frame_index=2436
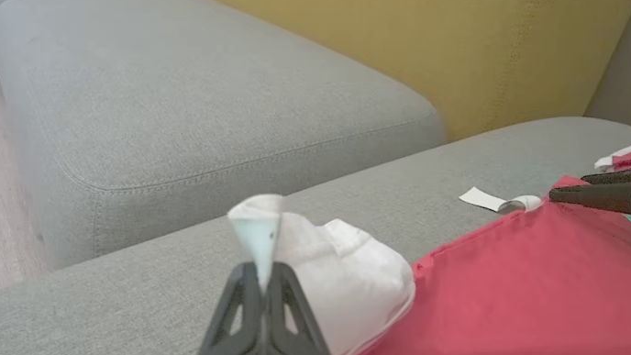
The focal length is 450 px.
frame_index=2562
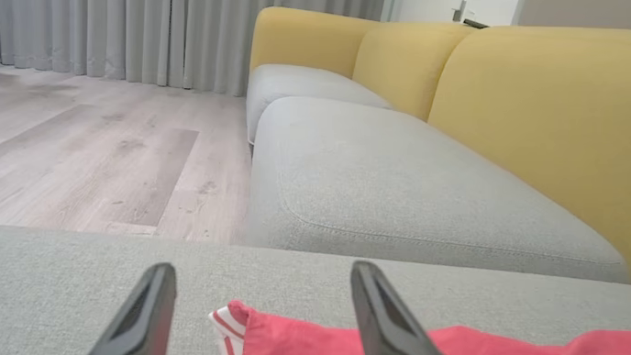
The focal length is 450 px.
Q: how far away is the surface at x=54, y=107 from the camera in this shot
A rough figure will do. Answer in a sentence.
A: In this image, the depth of the surface at x=54, y=107 is roughly 228 centimeters.
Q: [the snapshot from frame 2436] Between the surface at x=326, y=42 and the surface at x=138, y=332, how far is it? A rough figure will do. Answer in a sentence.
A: The distance of the surface at x=138, y=332 from the surface at x=326, y=42 is about 84 centimeters.
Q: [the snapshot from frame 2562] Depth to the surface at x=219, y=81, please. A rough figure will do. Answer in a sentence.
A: The surface at x=219, y=81 is at a depth of 359 centimeters.
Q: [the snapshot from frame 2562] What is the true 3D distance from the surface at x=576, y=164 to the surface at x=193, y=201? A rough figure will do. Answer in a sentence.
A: The surface at x=576, y=164 and the surface at x=193, y=201 are 104 centimeters apart.
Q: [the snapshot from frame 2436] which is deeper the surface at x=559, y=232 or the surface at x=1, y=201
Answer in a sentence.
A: In terms of distance to the camera, between the surface at x=559, y=232 and the surface at x=1, y=201 the larger belongs to the surface at x=1, y=201.
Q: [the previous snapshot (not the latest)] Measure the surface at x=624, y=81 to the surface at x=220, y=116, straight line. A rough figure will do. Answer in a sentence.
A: A string stretched from the surface at x=624, y=81 to the surface at x=220, y=116 would measure 69 centimeters.
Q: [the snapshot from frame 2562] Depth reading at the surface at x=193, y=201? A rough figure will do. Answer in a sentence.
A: The surface at x=193, y=201 lies at roughly 144 centimeters from the camera.
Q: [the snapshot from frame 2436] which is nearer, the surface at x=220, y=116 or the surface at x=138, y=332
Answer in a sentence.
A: From the camera's viewpoint, the closer of the surface at x=220, y=116 and the surface at x=138, y=332 is the surface at x=138, y=332.
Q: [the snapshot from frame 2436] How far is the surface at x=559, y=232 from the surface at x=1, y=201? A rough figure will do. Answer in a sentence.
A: The 3D distance between the surface at x=559, y=232 and the surface at x=1, y=201 comes to 106 centimeters.
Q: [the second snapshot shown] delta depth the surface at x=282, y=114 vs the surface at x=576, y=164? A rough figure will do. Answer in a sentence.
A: From the viewpoint, the surface at x=282, y=114 is farther than the surface at x=576, y=164 by approximately 34 centimeters.
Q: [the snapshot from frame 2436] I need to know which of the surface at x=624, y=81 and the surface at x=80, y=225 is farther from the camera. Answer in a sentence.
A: Seen from the camera, of the surface at x=624, y=81 and the surface at x=80, y=225 the further one is the surface at x=624, y=81.
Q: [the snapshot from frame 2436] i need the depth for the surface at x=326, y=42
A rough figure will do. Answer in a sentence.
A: The camera is separated from the surface at x=326, y=42 by 98 centimeters.
